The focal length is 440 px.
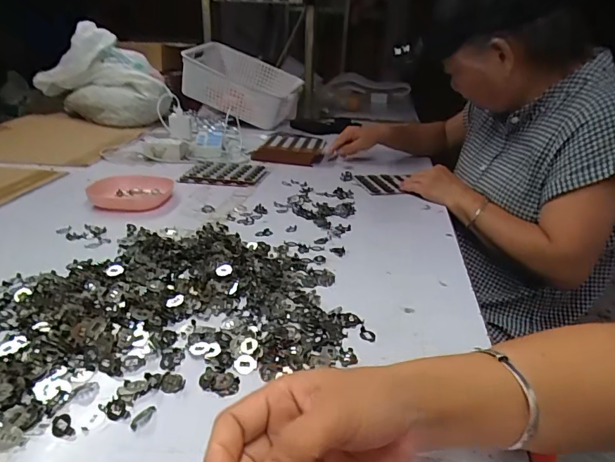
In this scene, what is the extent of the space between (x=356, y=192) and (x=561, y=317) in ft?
1.45

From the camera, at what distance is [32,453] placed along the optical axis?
32.5cm

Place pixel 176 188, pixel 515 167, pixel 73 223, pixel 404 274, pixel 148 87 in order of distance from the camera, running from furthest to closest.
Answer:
pixel 148 87 → pixel 176 188 → pixel 515 167 → pixel 73 223 → pixel 404 274

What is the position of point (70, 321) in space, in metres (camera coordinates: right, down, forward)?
(-0.235, 0.090, 0.437)

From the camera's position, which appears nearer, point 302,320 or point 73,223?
point 302,320

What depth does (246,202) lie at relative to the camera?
811 millimetres

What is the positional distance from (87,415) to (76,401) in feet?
0.07

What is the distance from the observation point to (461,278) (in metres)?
0.58

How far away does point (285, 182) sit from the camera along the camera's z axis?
0.93 meters

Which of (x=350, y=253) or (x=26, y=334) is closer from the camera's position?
(x=26, y=334)

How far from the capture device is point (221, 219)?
73.8 cm

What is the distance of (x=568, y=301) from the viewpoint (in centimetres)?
79.0

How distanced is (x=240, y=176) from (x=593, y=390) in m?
0.75

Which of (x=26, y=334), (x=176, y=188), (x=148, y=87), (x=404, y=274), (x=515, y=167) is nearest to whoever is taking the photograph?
(x=26, y=334)

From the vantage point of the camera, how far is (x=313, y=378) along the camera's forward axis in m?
0.27

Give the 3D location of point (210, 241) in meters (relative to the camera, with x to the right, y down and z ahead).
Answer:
(-0.135, 0.015, 0.612)

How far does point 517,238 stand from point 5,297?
2.382 feet

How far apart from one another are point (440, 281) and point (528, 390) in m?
0.27

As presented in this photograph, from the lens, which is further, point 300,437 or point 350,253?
point 350,253

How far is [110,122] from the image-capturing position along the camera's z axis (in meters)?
1.41

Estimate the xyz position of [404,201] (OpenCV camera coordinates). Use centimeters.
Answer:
(19.5, -6.0, 88.1)

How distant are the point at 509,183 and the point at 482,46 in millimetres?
238

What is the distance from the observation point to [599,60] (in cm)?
71.9
